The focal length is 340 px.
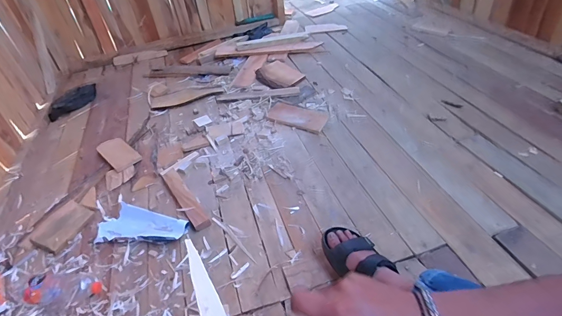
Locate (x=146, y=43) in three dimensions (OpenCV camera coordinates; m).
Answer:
(-0.805, -0.686, 1.973)

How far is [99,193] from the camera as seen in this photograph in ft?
3.596

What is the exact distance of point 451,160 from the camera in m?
1.099

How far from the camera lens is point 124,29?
1908 millimetres

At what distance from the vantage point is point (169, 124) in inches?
53.83

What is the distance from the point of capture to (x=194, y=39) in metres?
2.012

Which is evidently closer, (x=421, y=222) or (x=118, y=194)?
(x=421, y=222)

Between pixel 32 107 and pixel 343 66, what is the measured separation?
4.693ft

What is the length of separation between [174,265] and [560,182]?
1.099 meters

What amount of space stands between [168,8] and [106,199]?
1.299 metres

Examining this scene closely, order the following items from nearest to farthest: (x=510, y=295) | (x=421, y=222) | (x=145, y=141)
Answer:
(x=510, y=295)
(x=421, y=222)
(x=145, y=141)

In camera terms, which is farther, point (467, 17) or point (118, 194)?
point (467, 17)

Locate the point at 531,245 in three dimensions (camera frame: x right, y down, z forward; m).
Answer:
(0.603, 0.210, 0.830)

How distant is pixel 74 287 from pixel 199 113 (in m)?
0.790

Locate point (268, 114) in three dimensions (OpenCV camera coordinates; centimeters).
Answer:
(-4.9, -17.2, 131.1)

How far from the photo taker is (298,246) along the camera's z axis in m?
0.882

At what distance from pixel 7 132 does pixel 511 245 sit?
1.674 metres

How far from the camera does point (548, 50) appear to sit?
4.992 ft

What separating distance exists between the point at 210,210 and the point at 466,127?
0.920 meters

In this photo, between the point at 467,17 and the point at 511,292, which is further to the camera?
the point at 467,17

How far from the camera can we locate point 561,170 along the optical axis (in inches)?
39.96

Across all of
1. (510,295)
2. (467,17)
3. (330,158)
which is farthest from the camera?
(467,17)

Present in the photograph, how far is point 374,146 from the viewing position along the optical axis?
1.162 metres
